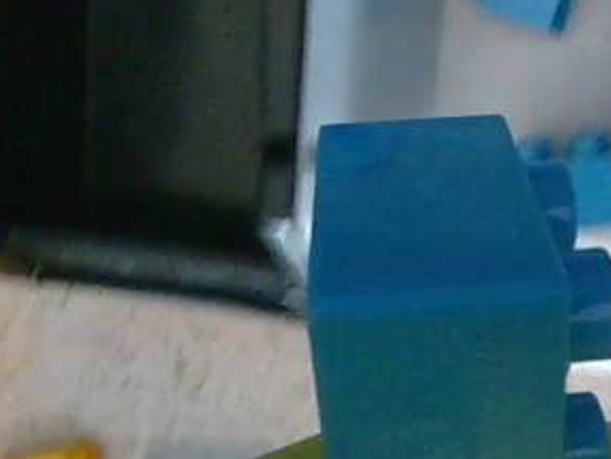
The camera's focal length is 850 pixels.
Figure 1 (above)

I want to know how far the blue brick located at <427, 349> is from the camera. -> 64 mm
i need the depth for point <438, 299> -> 63 mm
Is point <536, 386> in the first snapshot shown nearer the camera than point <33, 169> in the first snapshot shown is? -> Yes
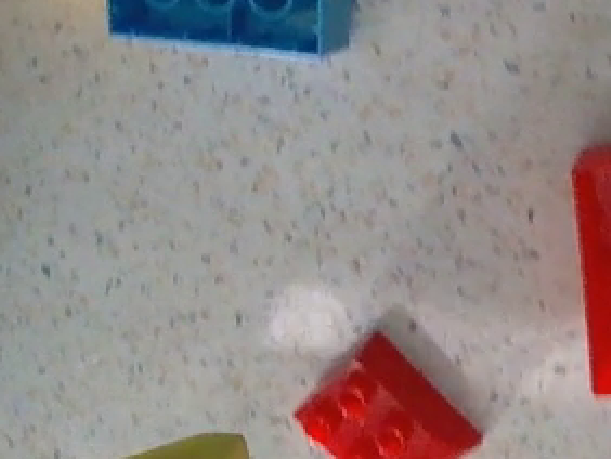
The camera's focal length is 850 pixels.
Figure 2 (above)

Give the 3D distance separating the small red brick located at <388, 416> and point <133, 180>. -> 111 mm
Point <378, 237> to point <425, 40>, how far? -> 61 mm
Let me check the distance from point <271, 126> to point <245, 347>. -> 76 mm
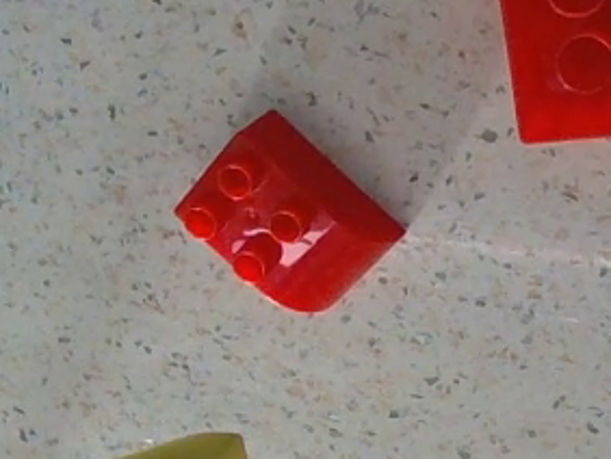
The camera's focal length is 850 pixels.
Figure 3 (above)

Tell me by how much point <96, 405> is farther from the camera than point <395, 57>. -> 90 mm
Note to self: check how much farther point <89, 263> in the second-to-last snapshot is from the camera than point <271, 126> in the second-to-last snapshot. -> 47 mm
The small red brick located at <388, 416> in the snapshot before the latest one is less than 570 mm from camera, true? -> Yes
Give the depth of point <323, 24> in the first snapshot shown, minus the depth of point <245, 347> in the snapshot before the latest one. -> -106 mm
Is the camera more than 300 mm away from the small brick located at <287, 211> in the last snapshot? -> No
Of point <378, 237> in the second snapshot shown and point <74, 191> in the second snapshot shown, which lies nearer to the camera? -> Point <378, 237> in the second snapshot shown
